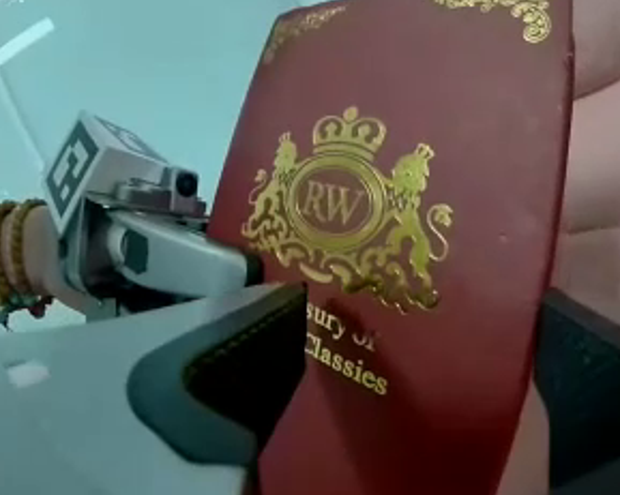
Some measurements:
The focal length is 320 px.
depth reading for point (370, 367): 11.8 centimeters.
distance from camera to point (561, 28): 6.3 centimeters.
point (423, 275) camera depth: 10.3 centimeters.
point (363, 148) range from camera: 11.6 centimeters.
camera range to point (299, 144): 14.0 centimeters.
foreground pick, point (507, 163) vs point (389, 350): Point (507, 163).
